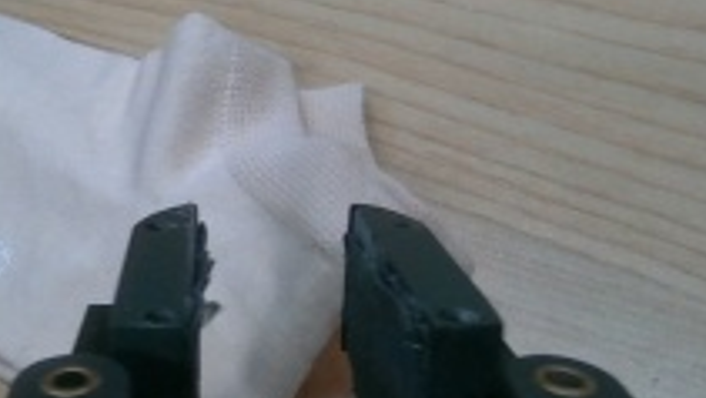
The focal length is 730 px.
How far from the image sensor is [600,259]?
0.446 feet

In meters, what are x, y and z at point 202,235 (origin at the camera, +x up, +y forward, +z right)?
(-0.005, 0.096, -0.020)

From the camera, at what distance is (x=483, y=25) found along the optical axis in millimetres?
169

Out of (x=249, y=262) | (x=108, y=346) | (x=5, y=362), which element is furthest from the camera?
(x=5, y=362)

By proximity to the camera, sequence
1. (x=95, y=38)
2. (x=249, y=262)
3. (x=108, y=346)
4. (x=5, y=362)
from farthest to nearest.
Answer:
(x=95, y=38), (x=5, y=362), (x=249, y=262), (x=108, y=346)

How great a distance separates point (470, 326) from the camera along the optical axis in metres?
0.074

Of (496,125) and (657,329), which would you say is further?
(496,125)

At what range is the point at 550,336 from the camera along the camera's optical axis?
5.13 inches

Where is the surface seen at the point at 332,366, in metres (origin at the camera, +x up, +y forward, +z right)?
(-0.027, 0.119, -0.004)

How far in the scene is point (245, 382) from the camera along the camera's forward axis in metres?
0.102

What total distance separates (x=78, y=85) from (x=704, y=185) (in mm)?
135

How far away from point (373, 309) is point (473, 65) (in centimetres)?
8.9

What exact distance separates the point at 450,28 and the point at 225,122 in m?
0.056

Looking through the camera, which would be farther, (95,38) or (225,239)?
(95,38)

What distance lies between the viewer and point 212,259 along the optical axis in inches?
4.87

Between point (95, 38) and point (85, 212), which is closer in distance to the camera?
point (85, 212)

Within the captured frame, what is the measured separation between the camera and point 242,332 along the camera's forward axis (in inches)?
4.27

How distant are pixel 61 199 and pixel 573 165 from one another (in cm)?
10.6

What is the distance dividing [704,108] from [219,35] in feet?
0.313

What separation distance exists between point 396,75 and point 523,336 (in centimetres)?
6.6

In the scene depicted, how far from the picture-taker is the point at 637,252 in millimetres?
135

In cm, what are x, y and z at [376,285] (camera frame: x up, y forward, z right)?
(-1.0, 8.7, 0.2)

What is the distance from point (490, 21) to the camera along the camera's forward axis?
0.556 feet
